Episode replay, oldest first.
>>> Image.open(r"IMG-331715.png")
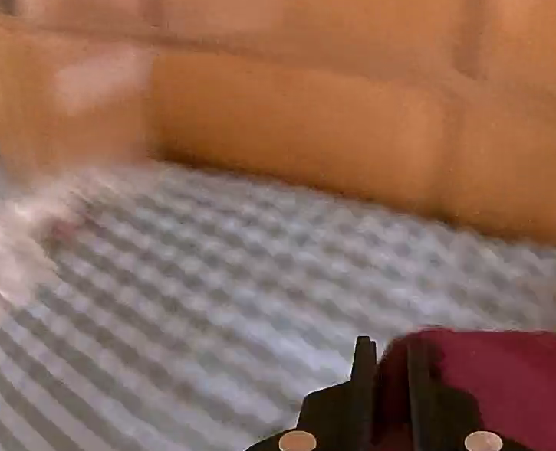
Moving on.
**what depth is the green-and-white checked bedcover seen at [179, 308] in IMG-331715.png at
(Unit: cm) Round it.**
37 centimetres

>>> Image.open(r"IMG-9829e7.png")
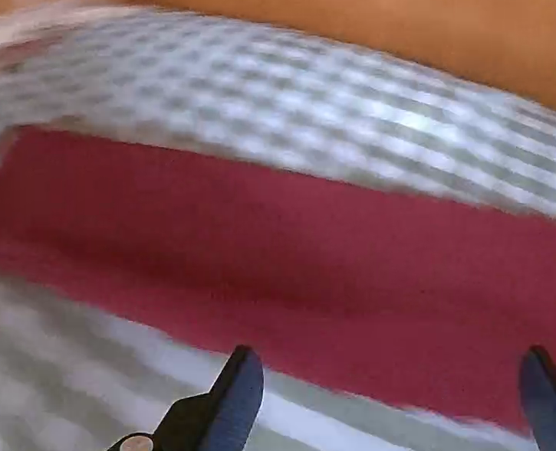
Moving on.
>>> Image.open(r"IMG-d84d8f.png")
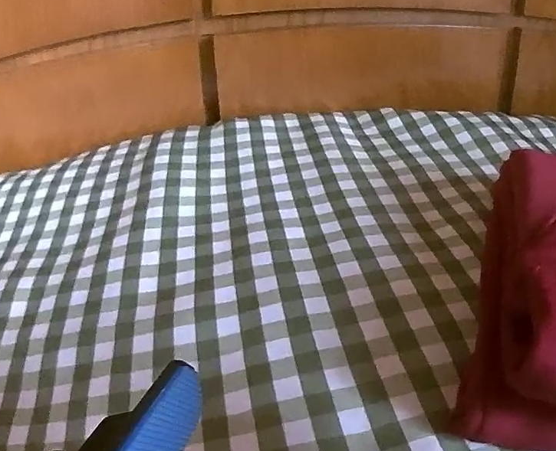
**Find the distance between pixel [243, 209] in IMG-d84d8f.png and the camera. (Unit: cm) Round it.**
41 centimetres

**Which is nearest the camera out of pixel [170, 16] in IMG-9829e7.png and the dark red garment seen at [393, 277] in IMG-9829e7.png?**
the dark red garment seen at [393, 277] in IMG-9829e7.png

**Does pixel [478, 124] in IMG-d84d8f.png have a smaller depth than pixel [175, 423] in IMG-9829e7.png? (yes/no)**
no

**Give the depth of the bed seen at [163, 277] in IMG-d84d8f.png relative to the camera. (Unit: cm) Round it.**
35 centimetres

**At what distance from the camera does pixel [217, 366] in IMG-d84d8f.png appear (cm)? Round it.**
27 centimetres

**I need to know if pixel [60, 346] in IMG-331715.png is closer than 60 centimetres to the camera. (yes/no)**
yes

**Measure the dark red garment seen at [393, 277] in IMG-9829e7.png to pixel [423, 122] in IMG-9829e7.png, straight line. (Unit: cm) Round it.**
16 centimetres

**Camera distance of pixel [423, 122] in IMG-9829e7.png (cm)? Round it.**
34 centimetres

